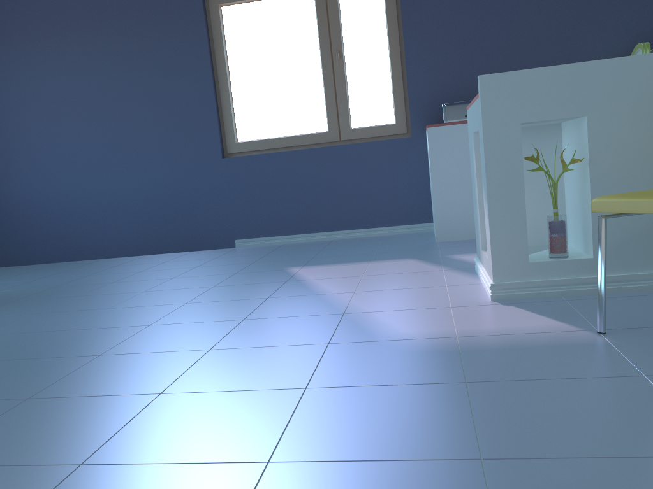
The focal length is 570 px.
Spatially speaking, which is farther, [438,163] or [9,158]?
[9,158]

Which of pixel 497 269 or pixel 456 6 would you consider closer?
pixel 497 269

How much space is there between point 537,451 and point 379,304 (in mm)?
1195

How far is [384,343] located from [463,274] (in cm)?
99

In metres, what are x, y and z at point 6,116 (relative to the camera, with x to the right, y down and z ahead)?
(-2.65, -1.06, 4.68)

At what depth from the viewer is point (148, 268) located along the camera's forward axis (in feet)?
12.7

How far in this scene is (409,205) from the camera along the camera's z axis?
424cm

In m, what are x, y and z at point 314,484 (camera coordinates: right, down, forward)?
(-0.02, 0.41, 0.97)

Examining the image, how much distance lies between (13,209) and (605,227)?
15.5 ft

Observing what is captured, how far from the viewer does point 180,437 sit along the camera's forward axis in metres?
1.20

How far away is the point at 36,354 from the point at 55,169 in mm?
3126

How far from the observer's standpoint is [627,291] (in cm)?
197

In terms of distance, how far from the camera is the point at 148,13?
172 inches

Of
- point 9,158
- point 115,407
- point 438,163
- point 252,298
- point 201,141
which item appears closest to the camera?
point 115,407

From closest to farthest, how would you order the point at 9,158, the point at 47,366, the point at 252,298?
the point at 47,366 → the point at 252,298 → the point at 9,158

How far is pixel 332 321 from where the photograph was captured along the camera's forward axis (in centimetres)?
200

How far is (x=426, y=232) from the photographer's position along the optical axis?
420 cm

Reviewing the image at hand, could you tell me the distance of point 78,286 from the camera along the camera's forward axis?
3.41 meters

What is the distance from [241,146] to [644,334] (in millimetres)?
3431

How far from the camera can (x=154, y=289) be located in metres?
3.02

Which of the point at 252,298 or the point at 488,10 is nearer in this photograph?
the point at 252,298

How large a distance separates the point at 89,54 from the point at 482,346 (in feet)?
13.5

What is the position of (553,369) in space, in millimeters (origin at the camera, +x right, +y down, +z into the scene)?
(544, 301, 1356)
